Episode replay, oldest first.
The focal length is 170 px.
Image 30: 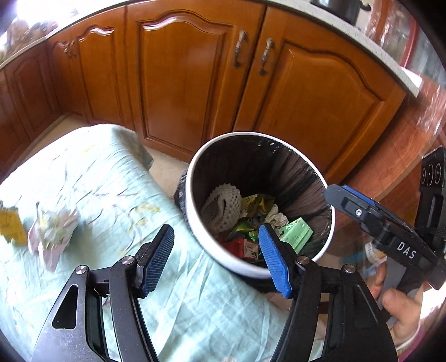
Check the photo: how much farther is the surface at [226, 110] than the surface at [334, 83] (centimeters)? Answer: 19.9 cm
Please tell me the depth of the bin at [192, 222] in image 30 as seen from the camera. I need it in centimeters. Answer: 16.8 cm
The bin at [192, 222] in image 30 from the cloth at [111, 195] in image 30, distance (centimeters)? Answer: 10.7 cm
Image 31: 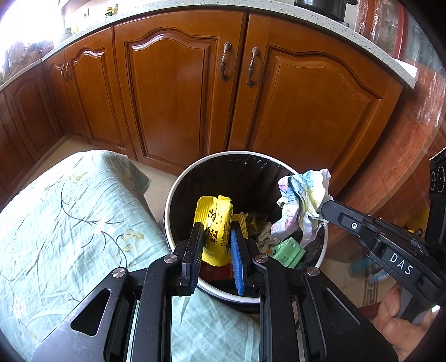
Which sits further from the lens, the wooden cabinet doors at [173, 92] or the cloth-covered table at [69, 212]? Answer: The wooden cabinet doors
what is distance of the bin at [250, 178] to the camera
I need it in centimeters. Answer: 27.1 cm
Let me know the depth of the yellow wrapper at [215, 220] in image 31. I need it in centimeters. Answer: 11.4 cm
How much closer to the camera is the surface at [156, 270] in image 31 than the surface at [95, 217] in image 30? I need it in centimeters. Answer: 9.6 cm
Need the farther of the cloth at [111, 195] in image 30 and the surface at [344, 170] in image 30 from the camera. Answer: The surface at [344, 170] in image 30
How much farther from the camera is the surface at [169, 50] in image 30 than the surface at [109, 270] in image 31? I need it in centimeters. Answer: 24.9 cm
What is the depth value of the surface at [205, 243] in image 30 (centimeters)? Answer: 15.7 cm
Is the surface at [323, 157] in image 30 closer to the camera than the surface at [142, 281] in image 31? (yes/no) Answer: No
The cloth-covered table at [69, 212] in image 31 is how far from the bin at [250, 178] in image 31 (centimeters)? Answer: 29.0 cm
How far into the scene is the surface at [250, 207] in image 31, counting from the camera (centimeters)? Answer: 30.0 cm
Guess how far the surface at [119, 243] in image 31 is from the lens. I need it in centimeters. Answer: 17.1 cm
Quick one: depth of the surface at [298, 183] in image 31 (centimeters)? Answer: 15.2 cm
